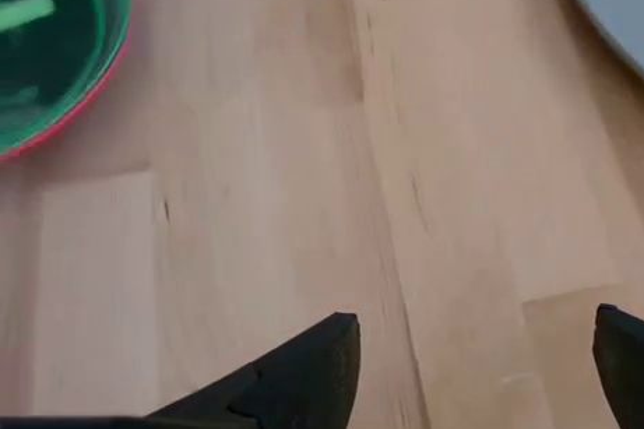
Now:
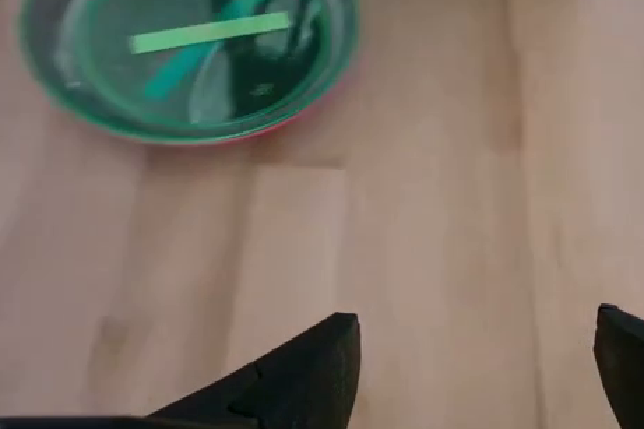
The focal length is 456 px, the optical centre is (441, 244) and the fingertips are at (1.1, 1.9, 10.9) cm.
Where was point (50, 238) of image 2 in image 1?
out of view
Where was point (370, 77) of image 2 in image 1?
[167, 51]
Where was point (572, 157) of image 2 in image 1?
[423, 97]
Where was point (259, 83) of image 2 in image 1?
[20, 87]
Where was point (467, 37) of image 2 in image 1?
out of view
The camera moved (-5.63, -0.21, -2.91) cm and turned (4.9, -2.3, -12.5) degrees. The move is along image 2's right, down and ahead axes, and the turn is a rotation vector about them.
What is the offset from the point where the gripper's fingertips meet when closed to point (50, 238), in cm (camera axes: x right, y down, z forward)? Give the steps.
Match in image 1: out of view, so can't triangulate
Estimated depth ≈ 18.7 cm
Right of the camera ≈ -16.2 cm
Down from the camera ≈ -0.2 cm
From the fingertips = (right, down, depth) - fingertips = (-16.2, -0.2, 18.7) - (1.1, 1.9, 10.9) = (-17.3, -2.1, 7.8) cm
If I closed now, would that point be between the fingertips? no
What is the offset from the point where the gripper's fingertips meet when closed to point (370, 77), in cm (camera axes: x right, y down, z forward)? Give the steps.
Match in image 1: (167, 51)
Lens distortion: small
Without the rotation = (167, 51) rotated by (-4.9, 2.3, 12.5) degrees = (241, 50)
Parallax in x = 241 - 370 = -129 px
Pixels from centre = 241 - 441 = -200 px
Depth = (focal length * move right - pixels from centre * move ahead) / parallax = (456 * (-5.63) - (-200) * (-2.91)) / (-129) = (-2567.28 - 582) / (-129) = -3149.28 / (-129) = 24.4 cm
Right of the camera = (x - centre x) * depth / focal length = (370 - 441) * 24.4 / 456 = -3.8 cm
Down from the camera = (y - centre y) * depth / focal length = (77 - 244) * 24.4 / 456 = -8.9 cm
From the fingertips = (right, down, depth) - fingertips = (-3.8, -8.9, 24.4) - (1.1, 1.9, 10.9) = (-4.9, -10.8, 13.5) cm
If I closed now, would that point be between the fingertips? no
